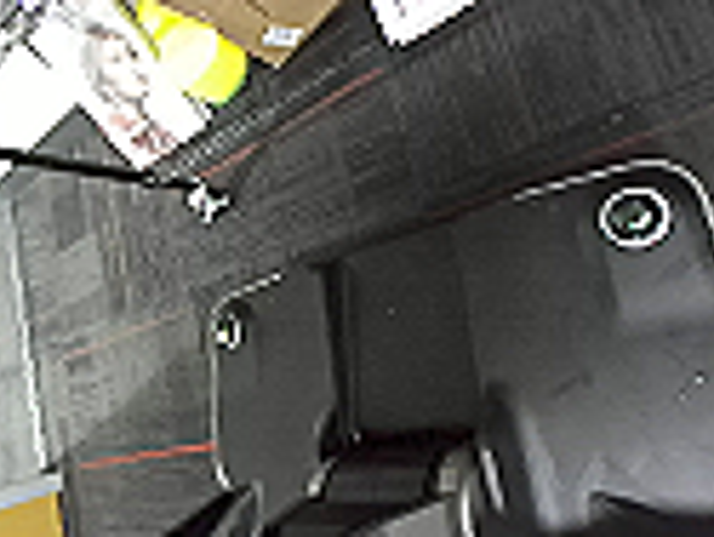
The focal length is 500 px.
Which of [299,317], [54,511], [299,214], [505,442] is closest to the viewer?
[505,442]

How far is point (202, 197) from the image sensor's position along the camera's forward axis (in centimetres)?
105.8

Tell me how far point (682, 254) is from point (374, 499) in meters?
0.351

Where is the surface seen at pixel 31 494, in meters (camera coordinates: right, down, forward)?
(-0.980, 0.679, 1.443)

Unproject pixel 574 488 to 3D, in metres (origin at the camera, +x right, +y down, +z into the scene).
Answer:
(0.198, 0.202, 0.463)

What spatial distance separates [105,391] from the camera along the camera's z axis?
4.677ft

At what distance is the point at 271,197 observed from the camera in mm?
1071

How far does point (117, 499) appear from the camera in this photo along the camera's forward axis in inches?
55.20

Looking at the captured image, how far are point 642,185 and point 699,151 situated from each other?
303mm

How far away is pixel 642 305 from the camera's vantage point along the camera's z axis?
1.477 ft

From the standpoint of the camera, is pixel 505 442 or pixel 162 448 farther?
pixel 162 448

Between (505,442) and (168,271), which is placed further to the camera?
(168,271)

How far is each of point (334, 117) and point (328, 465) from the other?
0.677 metres

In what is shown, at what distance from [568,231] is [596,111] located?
0.348 m

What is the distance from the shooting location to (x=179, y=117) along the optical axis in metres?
0.831

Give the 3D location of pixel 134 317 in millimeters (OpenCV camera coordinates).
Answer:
(-616, 134, 1349)

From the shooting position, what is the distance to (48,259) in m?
1.593

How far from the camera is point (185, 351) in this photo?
123.7 cm

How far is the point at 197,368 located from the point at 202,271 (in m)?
0.242

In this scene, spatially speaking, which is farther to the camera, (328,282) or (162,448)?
(162,448)

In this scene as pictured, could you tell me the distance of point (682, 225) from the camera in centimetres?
43.9

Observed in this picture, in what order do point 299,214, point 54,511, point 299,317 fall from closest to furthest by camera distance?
point 299,317 → point 299,214 → point 54,511

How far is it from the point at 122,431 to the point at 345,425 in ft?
3.408
